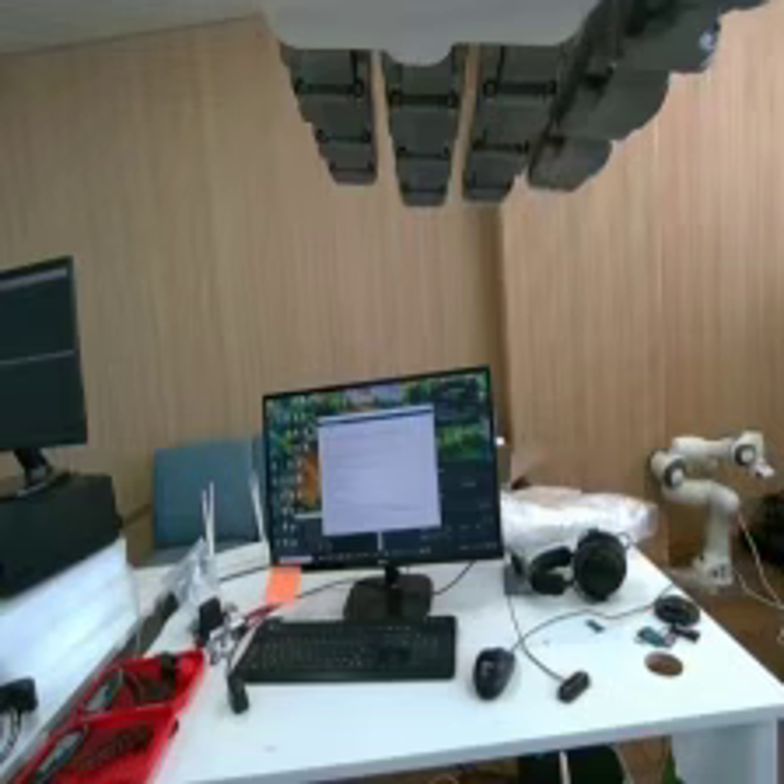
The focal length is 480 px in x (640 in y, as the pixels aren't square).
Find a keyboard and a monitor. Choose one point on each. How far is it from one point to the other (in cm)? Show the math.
Keyboard: pixel (281, 652), depth ≈ 96.0 cm
Monitor: pixel (393, 474), depth ≈ 107.6 cm
Difference in the image plane ≈ 34.0 cm
Depth difference = 107.6 - 96.0 = 11.6 cm
Distance = √(difference in the image plane² + depth difference²) = √(34.0² + 11.6²) = 35.9 cm
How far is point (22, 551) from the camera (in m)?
1.001
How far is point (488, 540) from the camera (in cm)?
104.2
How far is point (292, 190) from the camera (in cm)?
263.4
